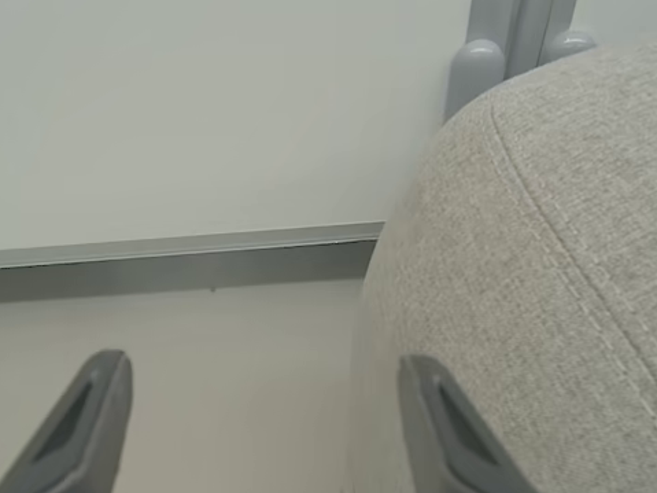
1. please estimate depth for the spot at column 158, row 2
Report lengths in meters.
approximately 0.484 m
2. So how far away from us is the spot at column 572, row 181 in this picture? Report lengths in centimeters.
approximately 21.2 cm
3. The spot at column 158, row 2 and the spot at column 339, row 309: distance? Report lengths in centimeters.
approximately 31.1 cm
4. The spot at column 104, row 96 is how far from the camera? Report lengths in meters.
approximately 0.518 m
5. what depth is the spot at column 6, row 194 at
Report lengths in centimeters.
approximately 55.4 cm
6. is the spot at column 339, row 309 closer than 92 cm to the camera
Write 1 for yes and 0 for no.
1
